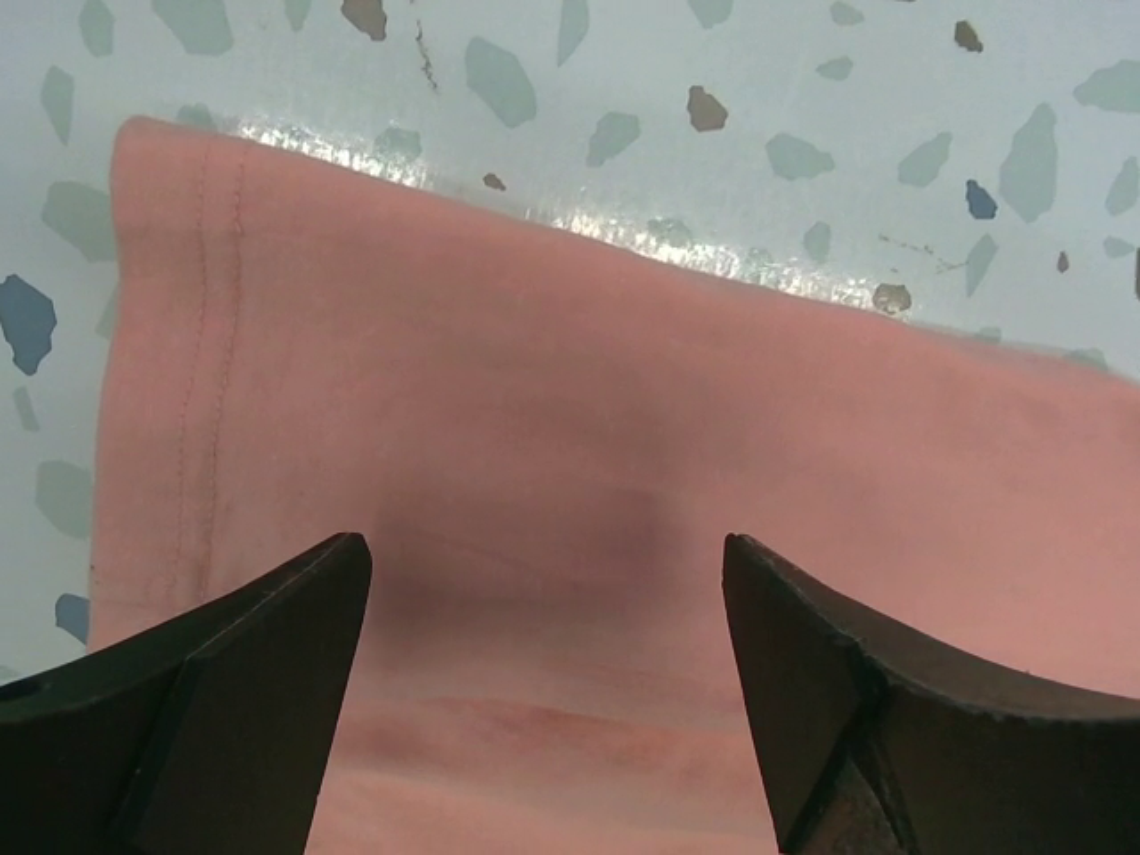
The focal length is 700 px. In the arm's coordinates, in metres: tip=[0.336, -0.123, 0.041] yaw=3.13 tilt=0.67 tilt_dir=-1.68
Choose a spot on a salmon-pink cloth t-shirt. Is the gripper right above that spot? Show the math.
Salmon-pink cloth t-shirt: pixel (544, 414)
Spot straight below the gripper: (539, 509)
Offset right in the picture: about 0.001 m
Offset up in the picture: about 0.024 m
Picture right, in the arm's axes = (cos(yaw), sin(yaw)) = (cos(3.13), sin(3.13)) = (-1.000, 0.012)
Picture up, in the arm's axes = (-sin(yaw), cos(yaw)) = (-0.012, -1.000)
Move = offset right * picture right + offset up * picture up = 0.001 * (-1.000, 0.012) + 0.024 * (-0.012, -1.000) = (-0.001, -0.024) m
Target = tip + move = (0.336, -0.123) + (-0.001, -0.024) = (0.335, -0.147) m
Length of the move = sqrt((-0.001)^2 + (-0.024)^2) = 0.024 m
Lined up (within 0.02 m)? 0.024 >= 0.02, so no
